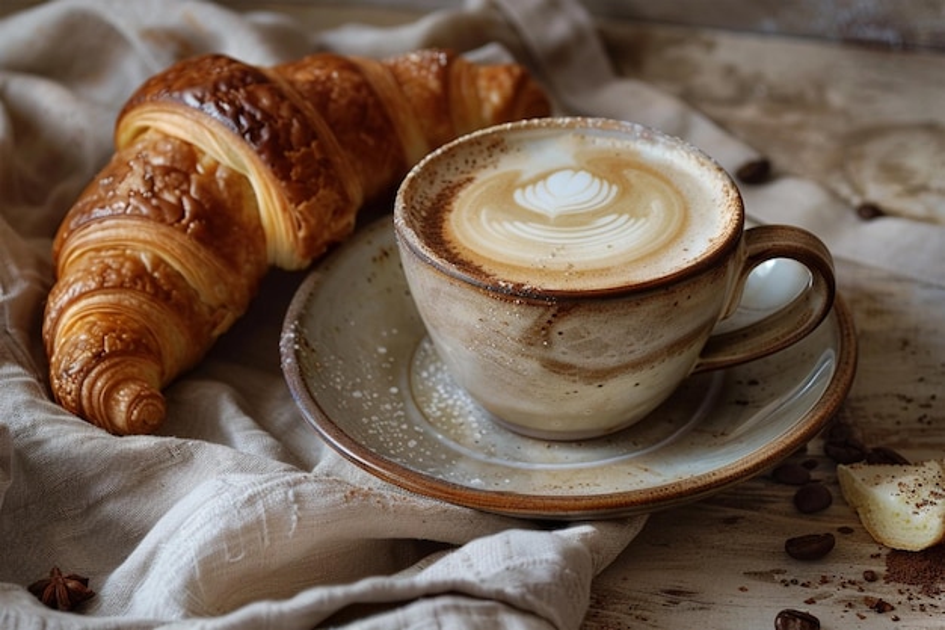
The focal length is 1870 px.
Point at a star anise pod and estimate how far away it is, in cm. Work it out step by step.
Location: (62, 589)
Endpoints: (27, 588), (94, 591)
Size in the image = sqrt((94 - 27)^2 + (591 - 588)^2) = 67 px
Physical size ≈ 1.7 cm
Depth = focal length * physical size / size in the image = 1870 * 1.7 / 67 = 47.4 cm
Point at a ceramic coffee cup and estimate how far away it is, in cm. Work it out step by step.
Location: (587, 269)
Endpoints: (400, 248), (832, 299)
Size in the image = sqrt((832 - 400)^2 + (299 - 248)^2) = 435 px
Physical size ≈ 11.8 cm
Depth = focal length * physical size / size in the image = 1870 * 11.8 / 435 = 50.7 cm
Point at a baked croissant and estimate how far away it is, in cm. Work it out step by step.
Location: (237, 204)
Endpoints: (47, 349), (455, 55)
Size in the image = sqrt((455 - 47)^2 + (349 - 55)^2) = 503 px
Physical size ≈ 15.3 cm
Depth = focal length * physical size / size in the image = 1870 * 15.3 / 503 = 56.9 cm
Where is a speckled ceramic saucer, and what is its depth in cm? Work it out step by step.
Location: (530, 476)
Endpoints: (286, 376), (815, 431)
Size in the image = sqrt((815 - 286)^2 + (431 - 376)^2) = 532 px
Physical size ≈ 15.1 cm
Depth = focal length * physical size / size in the image = 1870 * 15.1 / 532 = 53.1 cm
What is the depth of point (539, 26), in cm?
74.7
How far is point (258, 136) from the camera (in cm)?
56.6
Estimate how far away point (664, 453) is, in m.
0.515
